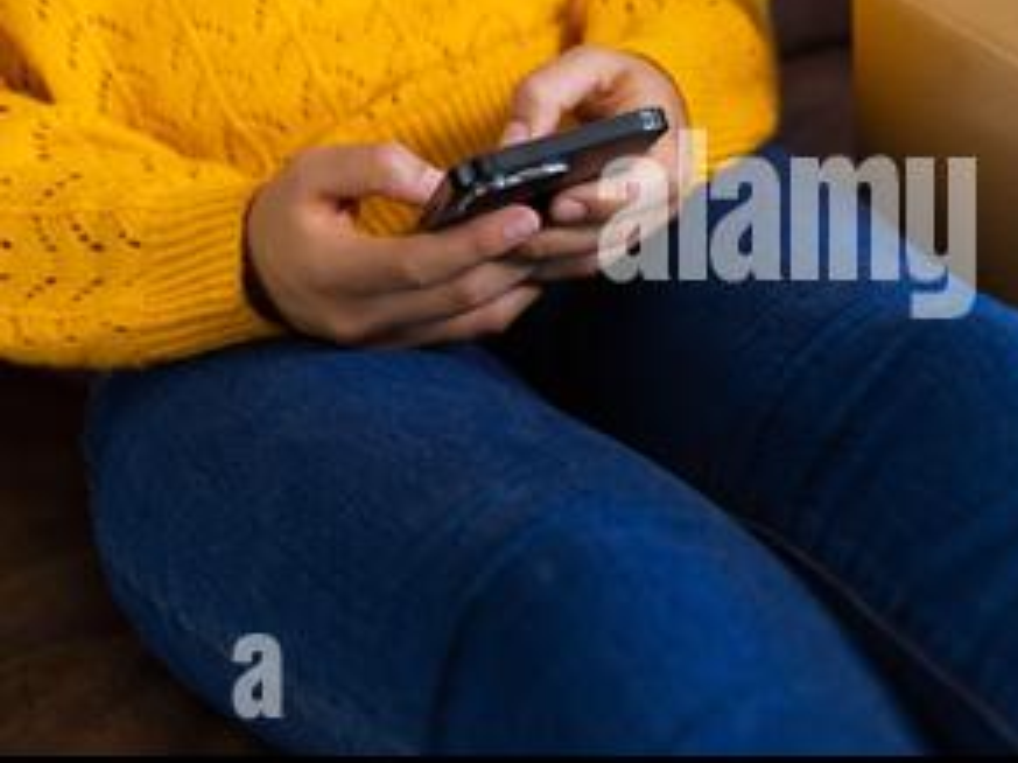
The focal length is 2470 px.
<question>Please estimate how far the black smartphone at (540, 169) lies from the blue jeans at (718, 544).</question>
<answer>0.22 m</answer>
<question>Compute the real length of the black smartphone.</question>
<answer>0.13 m</answer>
<question>how far away is the black smartphone from the camera in this shot</question>
<answer>1.25 m</answer>
